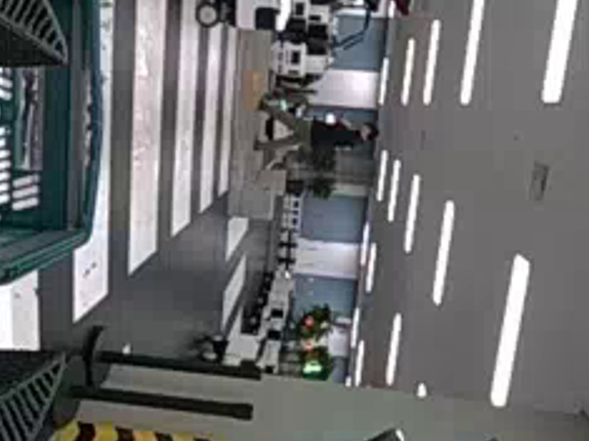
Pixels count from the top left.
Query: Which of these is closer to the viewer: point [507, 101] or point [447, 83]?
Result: It's point [507, 101].
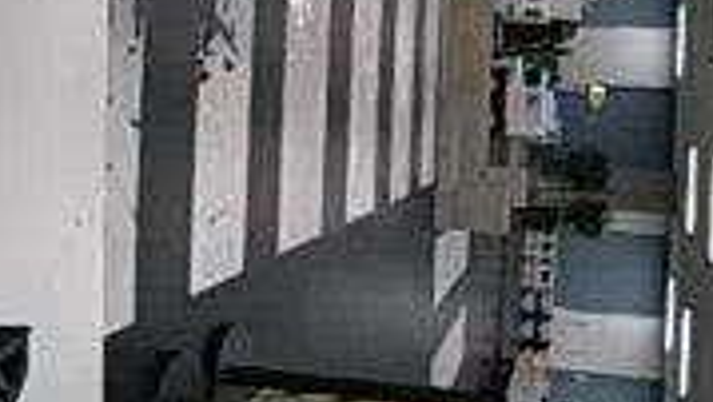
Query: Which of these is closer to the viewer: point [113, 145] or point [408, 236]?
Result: It's point [113, 145].
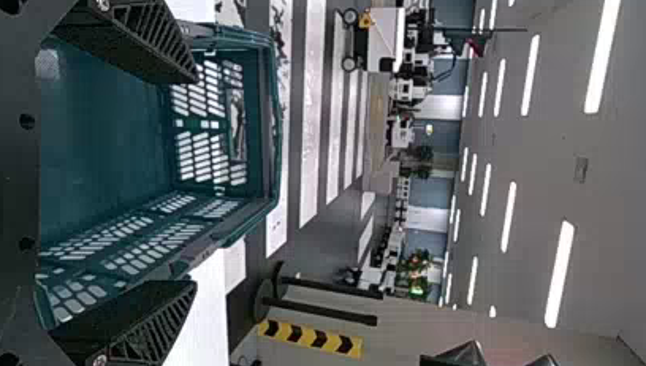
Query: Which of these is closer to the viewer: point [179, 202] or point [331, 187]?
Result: It's point [179, 202].
